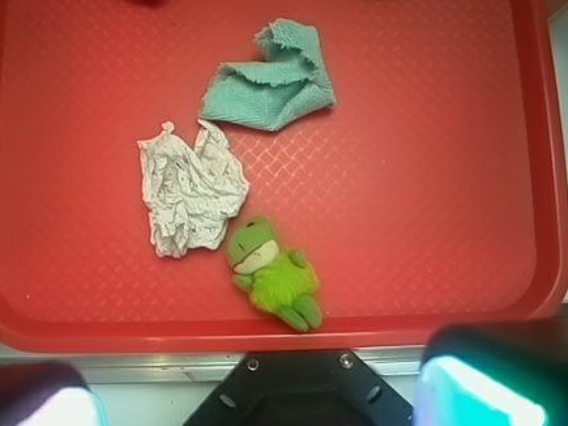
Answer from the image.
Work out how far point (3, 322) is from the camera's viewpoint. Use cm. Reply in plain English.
Along the camera's viewing axis, point (3, 322) is 26.3 cm out.
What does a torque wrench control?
How tightly a bolt is turned
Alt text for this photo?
A small green plush toy, a teal cloth and a crumpled white item lie on a red surface below a gripper.
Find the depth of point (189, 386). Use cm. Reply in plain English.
The z-distance from the camera to point (189, 386) is 27.7 cm.
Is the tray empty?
No, there are several items in it.
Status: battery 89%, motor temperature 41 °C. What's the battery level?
89%
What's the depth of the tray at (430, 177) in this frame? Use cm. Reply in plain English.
In this image, the depth of the tray at (430, 177) is roughly 30.2 cm.
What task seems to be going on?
Picking up or sorting small items
